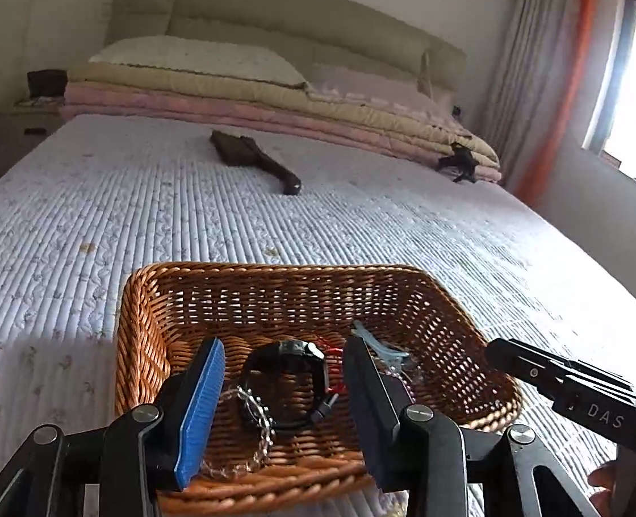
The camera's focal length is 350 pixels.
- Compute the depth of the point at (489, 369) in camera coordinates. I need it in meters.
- 0.268 meters.
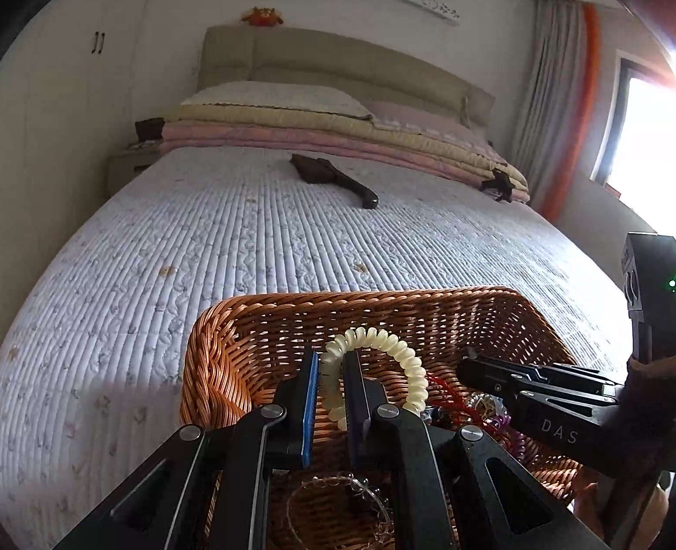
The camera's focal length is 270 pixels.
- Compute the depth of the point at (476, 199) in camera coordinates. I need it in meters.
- 0.865 meters.
